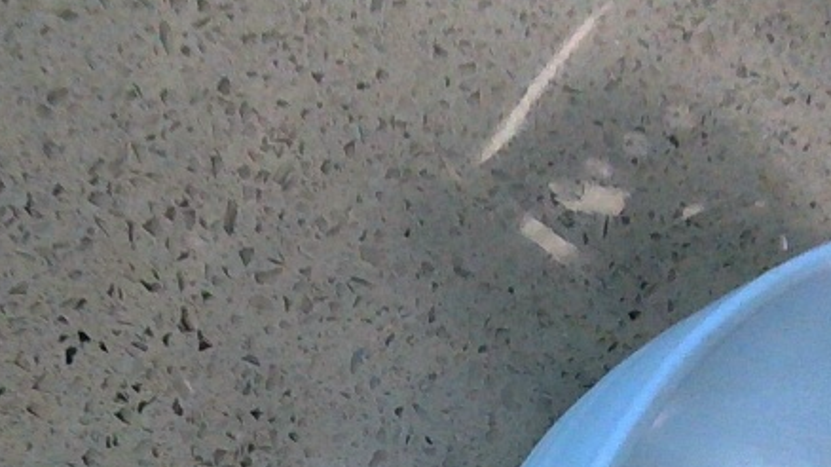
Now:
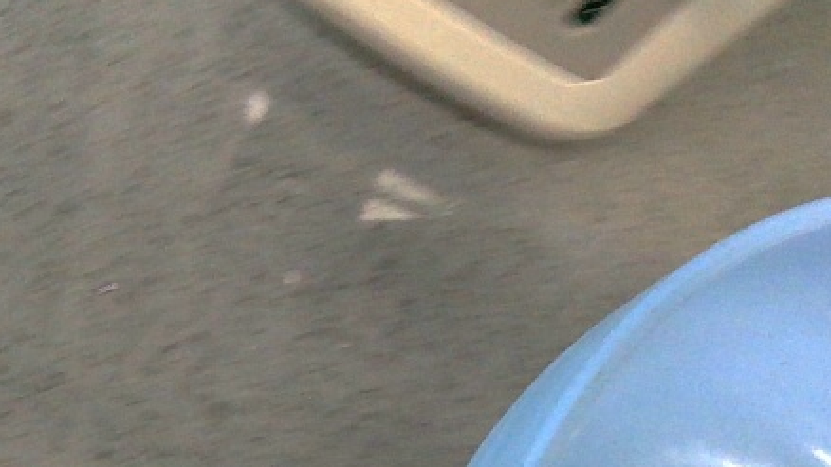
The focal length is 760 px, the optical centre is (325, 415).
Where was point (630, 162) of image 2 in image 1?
out of view
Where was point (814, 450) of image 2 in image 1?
out of view
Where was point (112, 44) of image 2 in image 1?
out of view
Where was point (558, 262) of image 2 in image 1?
out of view
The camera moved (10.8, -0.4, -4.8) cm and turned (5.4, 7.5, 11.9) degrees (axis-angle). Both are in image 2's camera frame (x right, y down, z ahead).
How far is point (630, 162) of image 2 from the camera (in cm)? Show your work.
Match in image 1: out of view, so can't triangulate
Depth ≈ 31.2 cm
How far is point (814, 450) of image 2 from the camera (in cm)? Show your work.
Match in image 1: out of view, so can't triangulate
Depth ≈ 13.7 cm
